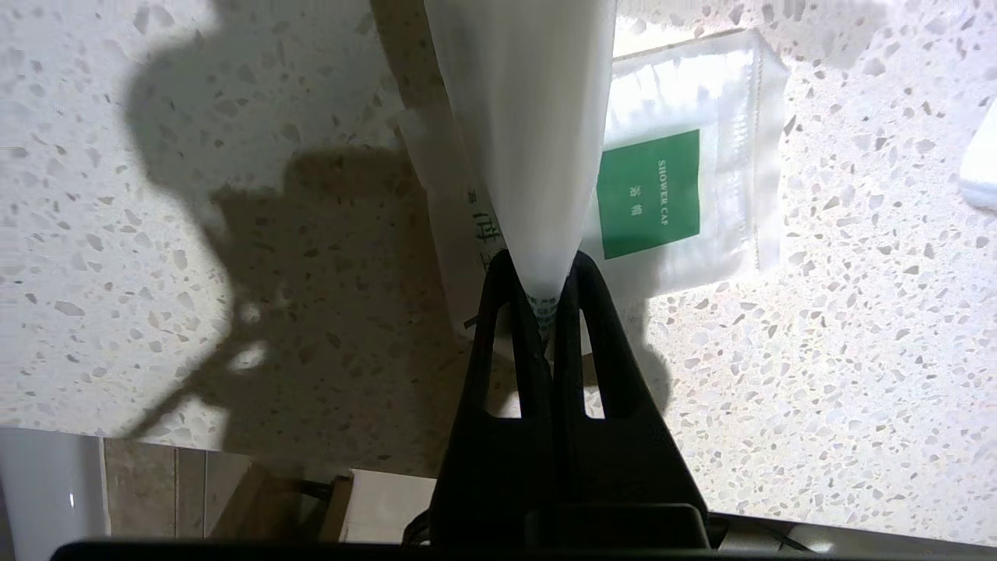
I'm about to grab the green label. How wide is it?
2.8 cm
Where along the depth axis is the green label, counting from the camera?
13.7 cm
